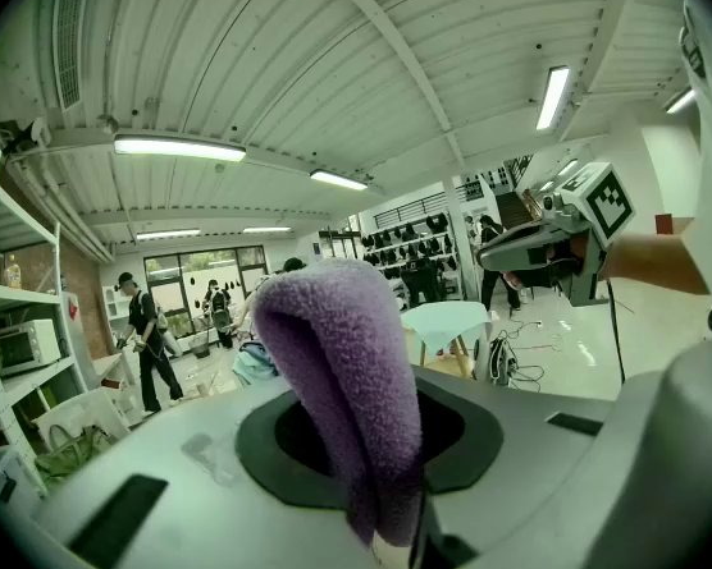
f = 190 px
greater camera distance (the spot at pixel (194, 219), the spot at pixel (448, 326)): The spot at pixel (194, 219)
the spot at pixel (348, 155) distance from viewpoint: 2.6 metres
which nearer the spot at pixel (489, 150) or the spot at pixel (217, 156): The spot at pixel (217, 156)
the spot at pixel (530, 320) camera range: 2.0 metres
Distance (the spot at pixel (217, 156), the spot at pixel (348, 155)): 1.9 metres
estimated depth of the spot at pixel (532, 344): 1.5 metres
